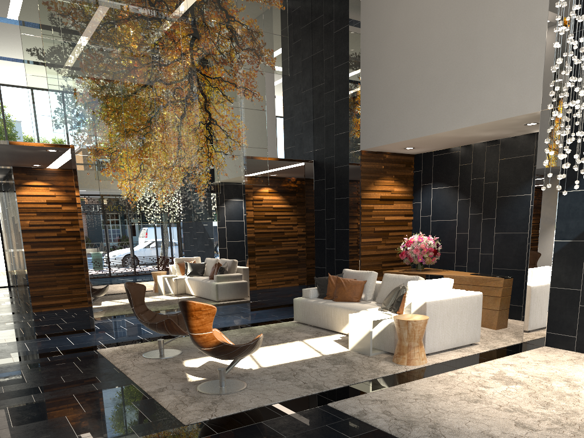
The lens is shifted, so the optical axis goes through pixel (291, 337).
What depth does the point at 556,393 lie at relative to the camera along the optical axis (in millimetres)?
4431

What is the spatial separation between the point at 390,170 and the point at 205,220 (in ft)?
11.7

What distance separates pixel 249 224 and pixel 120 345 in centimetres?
630

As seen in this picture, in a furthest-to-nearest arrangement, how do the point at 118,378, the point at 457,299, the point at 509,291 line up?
1. the point at 509,291
2. the point at 457,299
3. the point at 118,378

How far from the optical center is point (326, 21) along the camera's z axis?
342 inches

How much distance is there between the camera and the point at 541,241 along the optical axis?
236 inches

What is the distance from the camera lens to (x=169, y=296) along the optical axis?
8411mm

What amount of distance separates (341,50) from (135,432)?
761cm

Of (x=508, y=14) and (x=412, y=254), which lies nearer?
(x=508, y=14)

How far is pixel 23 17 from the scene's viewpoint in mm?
6642

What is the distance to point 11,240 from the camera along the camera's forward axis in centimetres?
1183

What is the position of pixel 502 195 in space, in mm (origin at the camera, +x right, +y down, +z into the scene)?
(3306, -2231, 7735)

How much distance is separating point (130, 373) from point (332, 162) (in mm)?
5746

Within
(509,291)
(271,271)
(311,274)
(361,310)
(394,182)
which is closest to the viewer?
(361,310)

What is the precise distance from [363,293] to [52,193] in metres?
6.66

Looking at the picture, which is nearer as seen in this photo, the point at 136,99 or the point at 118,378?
the point at 118,378

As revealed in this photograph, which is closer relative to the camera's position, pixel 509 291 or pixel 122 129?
pixel 122 129

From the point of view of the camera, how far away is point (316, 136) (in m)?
9.36

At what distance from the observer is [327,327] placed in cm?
734

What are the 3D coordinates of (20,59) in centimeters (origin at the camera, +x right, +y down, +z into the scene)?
(-370, -378, 670)

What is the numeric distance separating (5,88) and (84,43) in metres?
1.34

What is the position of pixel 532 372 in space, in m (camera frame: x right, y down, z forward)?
(2.48, 0.37, 5.07)

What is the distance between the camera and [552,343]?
6.06m
